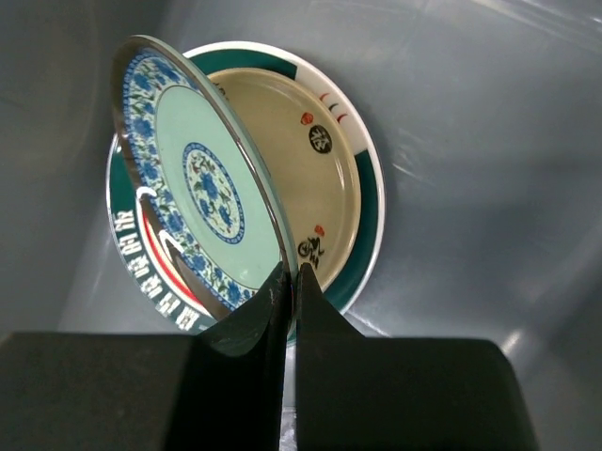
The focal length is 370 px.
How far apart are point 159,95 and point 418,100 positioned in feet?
0.48

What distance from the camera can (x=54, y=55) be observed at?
20.7 centimetres

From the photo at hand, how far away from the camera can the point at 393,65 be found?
0.22m

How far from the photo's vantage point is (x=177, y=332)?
30.0cm

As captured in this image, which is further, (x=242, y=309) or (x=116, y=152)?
(x=116, y=152)

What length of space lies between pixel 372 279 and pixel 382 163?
7.7 cm

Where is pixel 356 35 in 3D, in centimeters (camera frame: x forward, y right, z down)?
(22.6, 2.9, -11.5)

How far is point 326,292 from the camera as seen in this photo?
0.23m

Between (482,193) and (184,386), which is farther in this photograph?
(482,193)

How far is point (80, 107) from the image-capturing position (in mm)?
237

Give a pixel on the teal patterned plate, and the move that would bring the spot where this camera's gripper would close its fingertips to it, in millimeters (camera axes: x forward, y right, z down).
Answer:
(202, 188), offset (33, -47, -36)

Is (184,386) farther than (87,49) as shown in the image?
No

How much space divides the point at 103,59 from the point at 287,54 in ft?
0.40

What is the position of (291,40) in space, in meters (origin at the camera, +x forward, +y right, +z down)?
(0.237, -0.012, -0.117)

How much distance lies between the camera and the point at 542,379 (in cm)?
20.3

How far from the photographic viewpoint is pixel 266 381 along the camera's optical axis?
0.07 meters

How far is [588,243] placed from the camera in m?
0.21

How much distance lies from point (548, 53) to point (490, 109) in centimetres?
4.0
